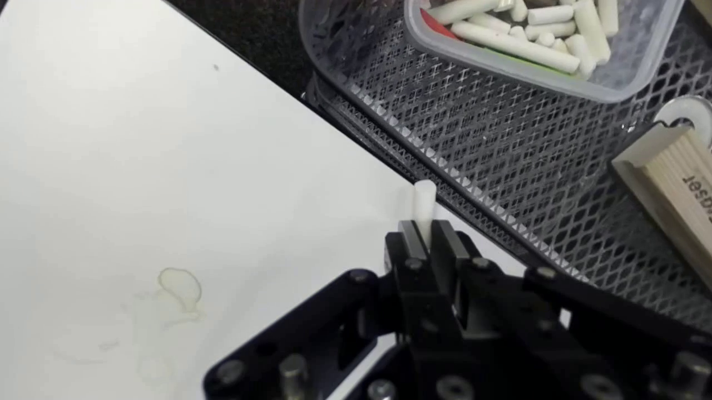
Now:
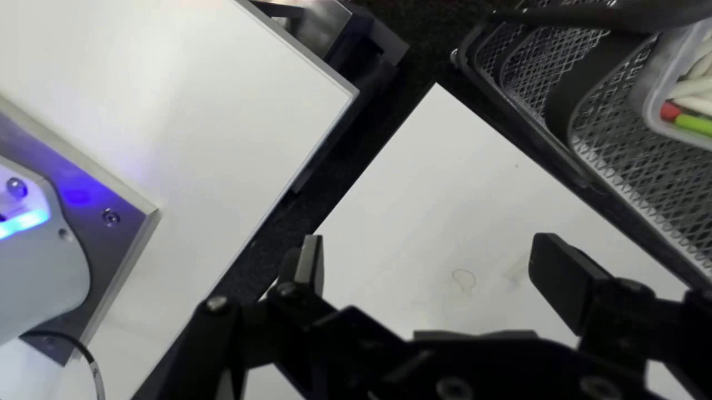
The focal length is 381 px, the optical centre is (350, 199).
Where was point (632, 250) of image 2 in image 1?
[416, 201]
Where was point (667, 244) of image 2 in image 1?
[492, 226]
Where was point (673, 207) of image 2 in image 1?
[487, 175]
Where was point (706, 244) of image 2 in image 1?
[534, 222]
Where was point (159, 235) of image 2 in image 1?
out of view
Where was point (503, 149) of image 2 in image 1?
[191, 38]
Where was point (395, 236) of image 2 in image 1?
[45, 216]
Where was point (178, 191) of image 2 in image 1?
out of view
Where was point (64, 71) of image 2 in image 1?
out of view
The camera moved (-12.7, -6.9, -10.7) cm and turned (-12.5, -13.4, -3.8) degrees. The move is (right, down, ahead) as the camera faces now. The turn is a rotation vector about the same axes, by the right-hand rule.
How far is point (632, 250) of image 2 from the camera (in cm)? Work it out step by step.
Match in image 1: (416, 201)
Lens distortion: small
With the camera's turn undone = (416, 201) rotated by (12.5, 13.4, 3.8) degrees = (519, 121)
Parallax in y = 121 - 250 = -129 px
Pixels from centre = 121 - 199 = -78 px
Depth = (focal length × move down - pixels from centre × move ahead) / parallax = (381 × (-6.9) - (-78) × (-10.7)) / (-129) = (-2628.9 - 834.6) / (-129) = -3463.5 / (-129) = 26.8 cm
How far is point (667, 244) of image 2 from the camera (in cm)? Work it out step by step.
Match in image 1: (492, 226)
Lens distortion: small
With the camera's turn undone = (492, 226) rotated by (12.5, 13.4, 3.8) degrees = (607, 154)
Parallax in y = 154 - 244 = -90 px
Pixels from centre = 154 - 199 = -45 px
Depth = (focal length × move down - pixels from centre × move ahead) / parallax = (381 × (-6.9) - (-45) × (-10.7)) / (-90) = (-2628.9 - 481.5) / (-90) = -3110.4 / (-90) = 34.6 cm
